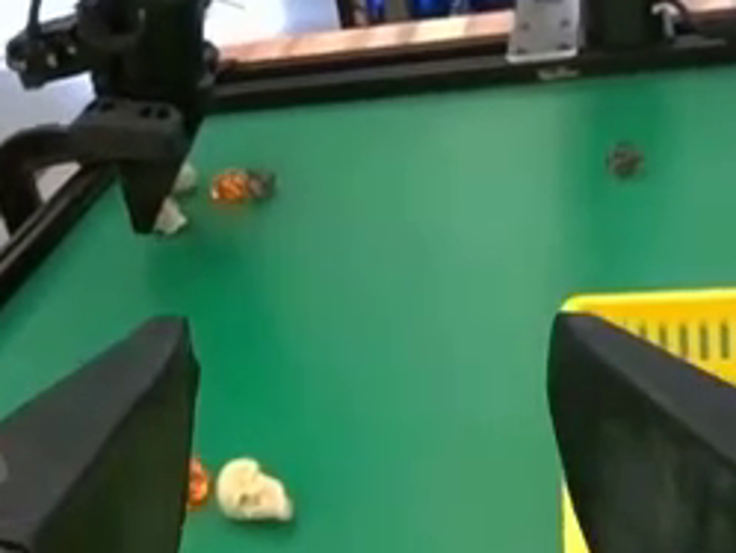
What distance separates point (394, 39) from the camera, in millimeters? Estimated at 798 mm.
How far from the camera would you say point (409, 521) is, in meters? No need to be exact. About 0.36 m.
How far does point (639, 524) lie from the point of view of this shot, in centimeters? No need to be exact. Its depth is about 9 cm.
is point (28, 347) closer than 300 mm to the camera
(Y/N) N.
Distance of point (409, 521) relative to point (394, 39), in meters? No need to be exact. It comes to 0.52 m.
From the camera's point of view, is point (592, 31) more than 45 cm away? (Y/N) Y.
